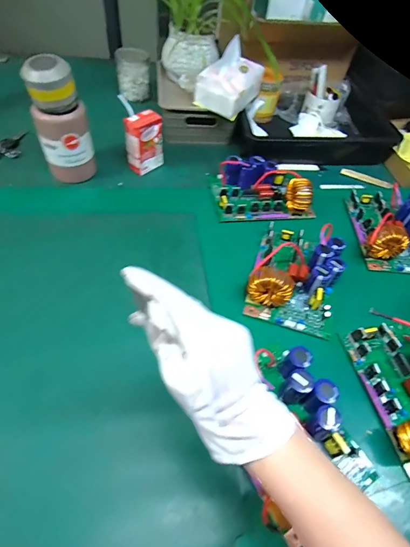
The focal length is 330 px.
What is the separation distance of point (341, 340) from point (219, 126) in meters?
0.53

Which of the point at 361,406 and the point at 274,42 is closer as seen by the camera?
the point at 361,406

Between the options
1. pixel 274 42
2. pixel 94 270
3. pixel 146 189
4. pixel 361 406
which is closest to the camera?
pixel 361 406

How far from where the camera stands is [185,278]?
0.54m

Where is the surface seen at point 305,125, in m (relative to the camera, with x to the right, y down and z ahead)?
(0.241, -0.354, 0.784)

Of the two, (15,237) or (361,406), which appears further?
(15,237)

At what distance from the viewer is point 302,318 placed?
504 mm

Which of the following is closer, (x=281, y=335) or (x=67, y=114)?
(x=281, y=335)

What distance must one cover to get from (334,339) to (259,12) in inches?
34.39

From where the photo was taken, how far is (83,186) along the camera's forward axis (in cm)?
62.5

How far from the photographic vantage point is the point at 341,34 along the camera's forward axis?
84.1 cm

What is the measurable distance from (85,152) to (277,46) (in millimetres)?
582

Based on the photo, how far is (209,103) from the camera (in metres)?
0.68

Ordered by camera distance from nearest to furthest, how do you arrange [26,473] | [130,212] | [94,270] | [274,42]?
[26,473] → [94,270] → [130,212] → [274,42]

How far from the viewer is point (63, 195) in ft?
1.95

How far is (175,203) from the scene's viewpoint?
639 mm

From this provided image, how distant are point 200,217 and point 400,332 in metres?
0.39

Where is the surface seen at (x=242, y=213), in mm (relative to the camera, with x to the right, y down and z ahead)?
(71, -113, 621)

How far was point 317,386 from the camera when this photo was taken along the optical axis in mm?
394

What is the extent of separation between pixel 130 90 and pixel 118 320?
625 mm

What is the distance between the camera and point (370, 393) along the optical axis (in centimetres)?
44.2

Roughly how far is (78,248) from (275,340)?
1.163 feet

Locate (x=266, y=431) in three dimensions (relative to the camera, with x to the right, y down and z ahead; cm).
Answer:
(4.5, 11.6, 24.0)
